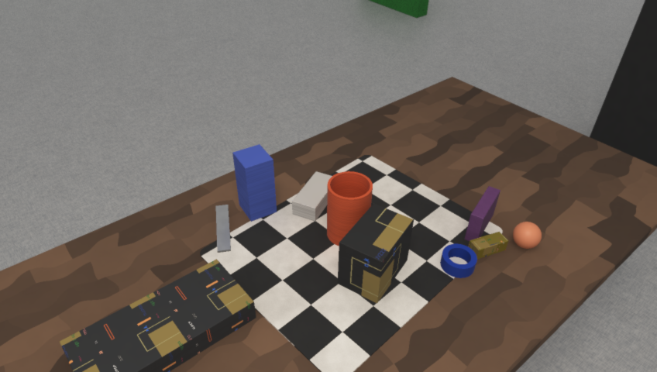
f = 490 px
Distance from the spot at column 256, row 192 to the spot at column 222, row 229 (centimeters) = 7.7
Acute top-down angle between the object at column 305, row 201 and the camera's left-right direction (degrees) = 65
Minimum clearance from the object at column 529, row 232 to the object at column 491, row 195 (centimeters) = 4.0
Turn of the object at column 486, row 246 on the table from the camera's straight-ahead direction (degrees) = 67
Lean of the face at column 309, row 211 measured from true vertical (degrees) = 0
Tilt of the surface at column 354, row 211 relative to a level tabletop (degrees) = 90
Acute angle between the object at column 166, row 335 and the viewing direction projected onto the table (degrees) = 50
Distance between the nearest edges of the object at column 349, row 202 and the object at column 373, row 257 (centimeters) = 0.8
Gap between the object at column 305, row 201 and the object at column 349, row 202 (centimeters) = 2.4
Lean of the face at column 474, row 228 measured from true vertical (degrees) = 0
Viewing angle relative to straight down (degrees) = 52
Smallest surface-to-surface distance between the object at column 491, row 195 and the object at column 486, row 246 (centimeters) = 0.5
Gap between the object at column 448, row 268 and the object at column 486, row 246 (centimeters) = 0.7
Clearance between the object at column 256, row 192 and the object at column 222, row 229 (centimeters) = 1.8
